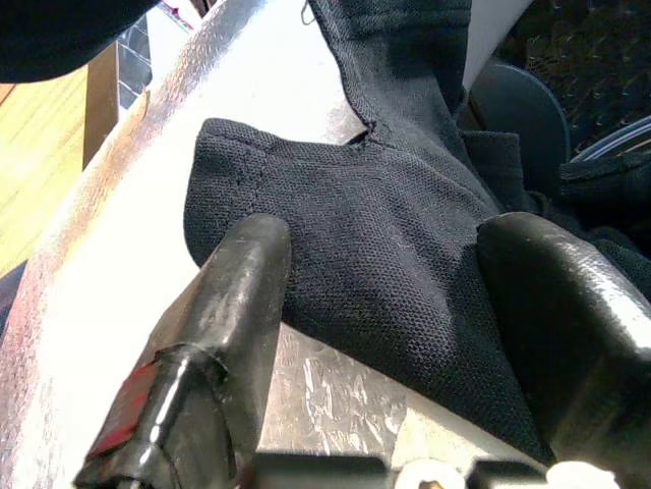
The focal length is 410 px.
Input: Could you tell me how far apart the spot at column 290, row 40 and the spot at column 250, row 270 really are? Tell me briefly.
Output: Around 13.7 centimeters, point to point.
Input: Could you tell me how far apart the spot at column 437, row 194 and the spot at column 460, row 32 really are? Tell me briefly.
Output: Around 9.1 centimeters, point to point.
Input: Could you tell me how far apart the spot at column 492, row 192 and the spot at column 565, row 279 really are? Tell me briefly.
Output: Around 9.9 centimeters, point to point.
